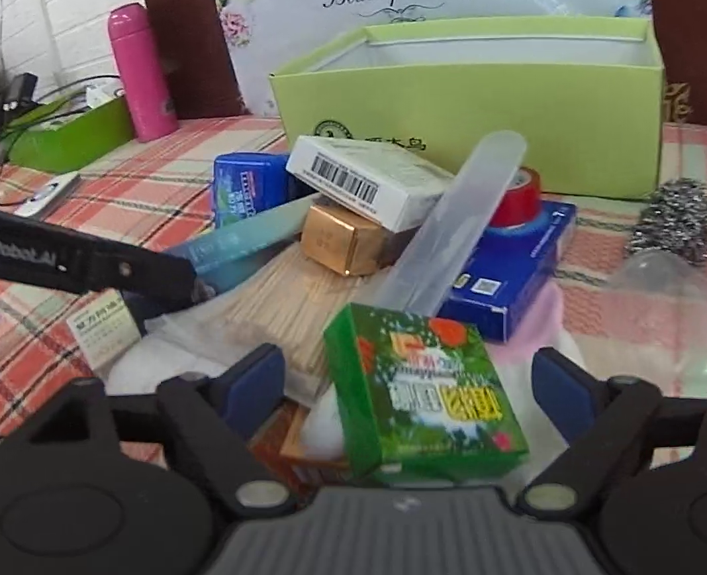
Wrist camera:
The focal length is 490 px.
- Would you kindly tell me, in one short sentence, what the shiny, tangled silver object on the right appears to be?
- It appears to be a steel wool scourer.
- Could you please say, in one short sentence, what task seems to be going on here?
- A gripper seems to be picking items from a cluttered pile on a table.
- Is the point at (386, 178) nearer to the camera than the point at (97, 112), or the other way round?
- the point at (386, 178)
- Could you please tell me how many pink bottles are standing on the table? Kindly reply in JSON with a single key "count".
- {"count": 1}
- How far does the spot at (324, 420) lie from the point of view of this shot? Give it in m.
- roughly 0.159 meters
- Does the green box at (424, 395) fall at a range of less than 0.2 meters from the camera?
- yes
